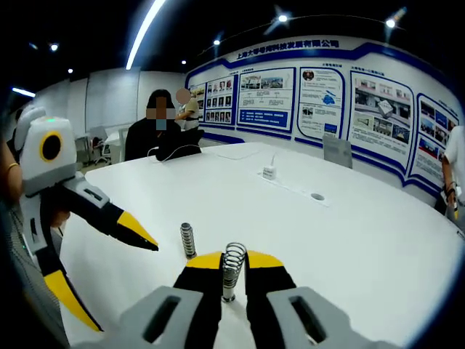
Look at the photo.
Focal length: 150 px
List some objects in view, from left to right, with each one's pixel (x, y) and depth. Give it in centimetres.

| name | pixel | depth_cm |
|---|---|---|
| gray chair | [123, 133] | 101.1 |
| blue white wall poster | [198, 90] | 357.2 |
| blue white wall poster | [219, 95] | 303.7 |
| blue white wall poster | [265, 98] | 227.3 |
| white power adapter | [269, 172] | 46.6 |
| blue white wall poster | [320, 99] | 162.8 |
| gray chair | [336, 150] | 113.7 |

